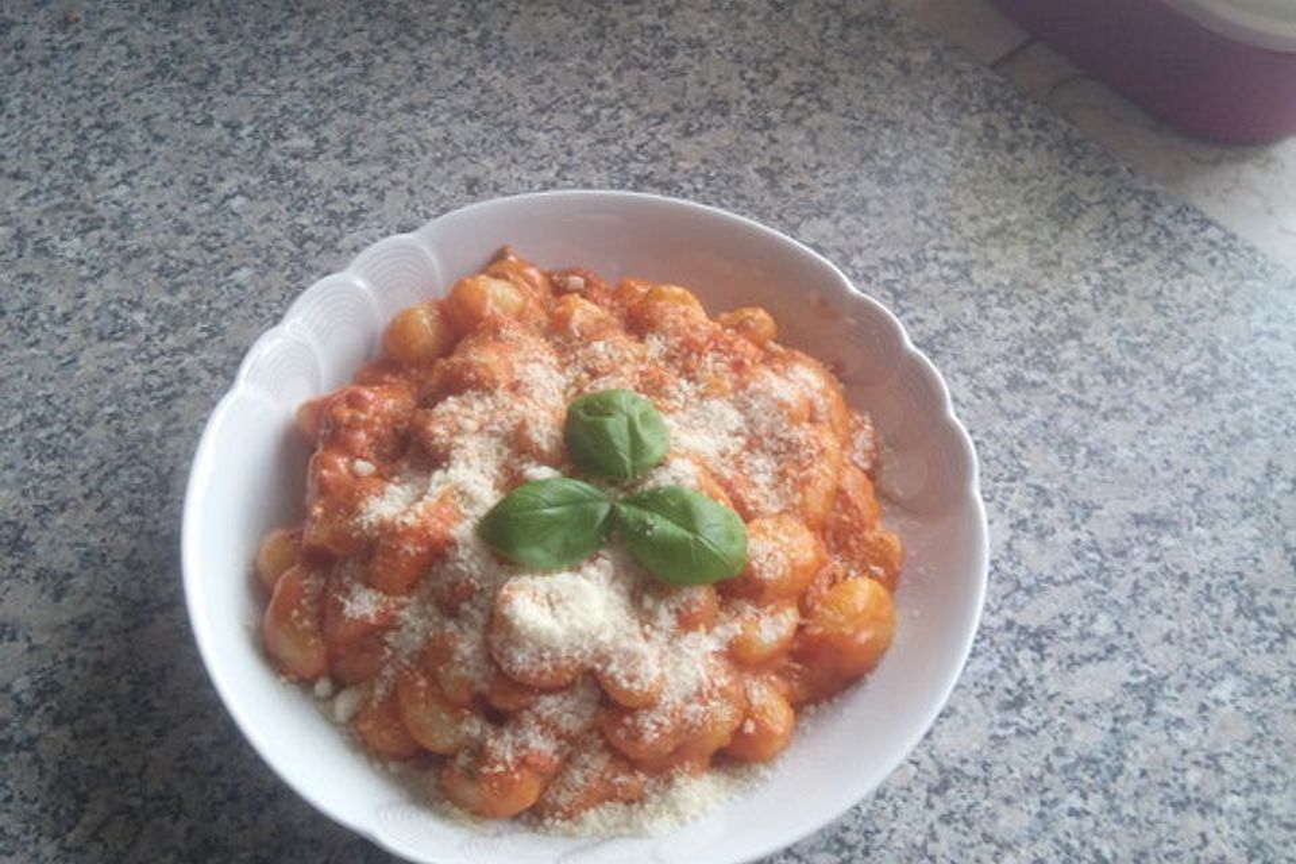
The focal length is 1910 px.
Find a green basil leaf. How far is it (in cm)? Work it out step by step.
Location: (548, 523)
Endpoints: (478, 535), (610, 513)
Apparent size = sqrt((610 - 478)^2 + (535 - 513)^2) = 134 px
Actual size ≈ 3.4 cm
Depth = focal length * actual size / apparent size = 1910 * 3.4 / 134 = 48.5 cm
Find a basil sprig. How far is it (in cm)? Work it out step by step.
Location: (635, 520)
Endpoints: (513, 490), (745, 528)
Apparent size = sqrt((745 - 513)^2 + (528 - 490)^2) = 235 px
Actual size ≈ 6.0 cm
Depth = focal length * actual size / apparent size = 1910 * 6.0 / 235 = 48.8 cm
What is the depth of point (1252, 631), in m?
0.576
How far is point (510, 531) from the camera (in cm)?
48.2
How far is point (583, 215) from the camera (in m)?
0.591
